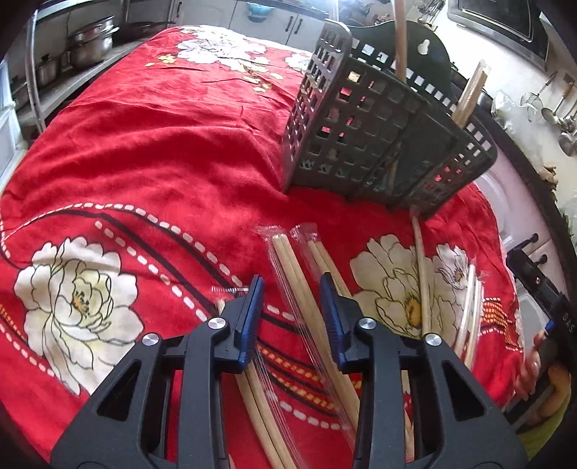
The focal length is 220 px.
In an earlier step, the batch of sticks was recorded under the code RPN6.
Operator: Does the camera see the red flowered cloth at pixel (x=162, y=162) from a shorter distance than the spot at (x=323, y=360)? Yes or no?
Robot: No
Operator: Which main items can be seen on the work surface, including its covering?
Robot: Red floral cloth, slender wooden sticks, dark perforated holder
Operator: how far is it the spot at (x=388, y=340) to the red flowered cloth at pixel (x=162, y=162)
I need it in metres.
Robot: 0.169
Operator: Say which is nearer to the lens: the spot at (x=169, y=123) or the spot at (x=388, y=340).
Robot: spot at (x=388, y=340)
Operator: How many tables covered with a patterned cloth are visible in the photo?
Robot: One table
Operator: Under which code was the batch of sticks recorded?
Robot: RPN6
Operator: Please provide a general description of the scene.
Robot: The photo shows a kitchen-like area with a table covered by a red floral cloth. Several slender wooden sticks, some in clear wrappers, lie on the cloth near a dark perforated holder. Black gripper parts extend into view from the lower edge, and metal pots and hanging utensils appear in the background.
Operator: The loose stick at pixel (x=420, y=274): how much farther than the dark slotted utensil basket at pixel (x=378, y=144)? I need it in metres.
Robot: 0.027
